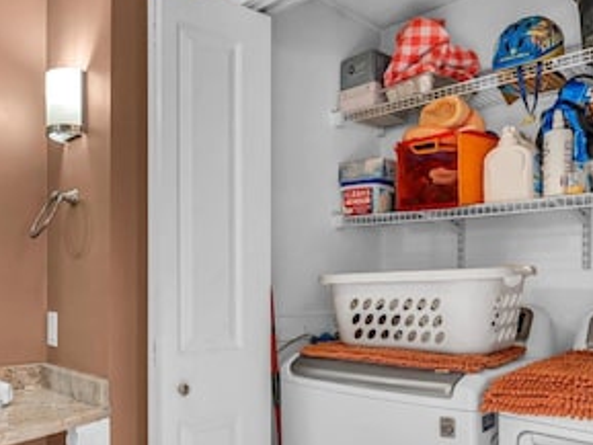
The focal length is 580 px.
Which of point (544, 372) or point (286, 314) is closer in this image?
point (544, 372)

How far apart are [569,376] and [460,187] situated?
778 mm

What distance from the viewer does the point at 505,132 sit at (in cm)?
192

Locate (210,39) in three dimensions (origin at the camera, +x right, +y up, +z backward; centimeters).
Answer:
(-27, 56, -187)

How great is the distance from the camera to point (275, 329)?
7.02 ft

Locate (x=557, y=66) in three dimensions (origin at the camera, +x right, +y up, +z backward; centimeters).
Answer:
(77, 45, -178)

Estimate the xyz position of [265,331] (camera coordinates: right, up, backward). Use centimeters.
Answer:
(-11, -37, -192)

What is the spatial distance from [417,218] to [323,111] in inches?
25.3

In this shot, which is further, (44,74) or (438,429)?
(44,74)

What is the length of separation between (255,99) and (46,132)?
2.68 feet

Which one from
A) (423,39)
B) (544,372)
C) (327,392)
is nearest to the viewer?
(544,372)

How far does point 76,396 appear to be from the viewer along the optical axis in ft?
6.07

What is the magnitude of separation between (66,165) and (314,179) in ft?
3.10

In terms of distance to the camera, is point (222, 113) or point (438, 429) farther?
point (222, 113)

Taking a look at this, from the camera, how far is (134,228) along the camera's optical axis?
1839 millimetres

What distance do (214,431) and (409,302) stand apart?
0.74 meters

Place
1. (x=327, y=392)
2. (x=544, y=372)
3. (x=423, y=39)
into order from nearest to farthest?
(x=544, y=372) → (x=327, y=392) → (x=423, y=39)

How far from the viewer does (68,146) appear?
2.04 meters

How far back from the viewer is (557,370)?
1.44 meters

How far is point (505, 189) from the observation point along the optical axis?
1869 millimetres

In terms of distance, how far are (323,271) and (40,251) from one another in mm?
1100

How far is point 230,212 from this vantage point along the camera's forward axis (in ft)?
6.13

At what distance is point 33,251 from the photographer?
212 cm
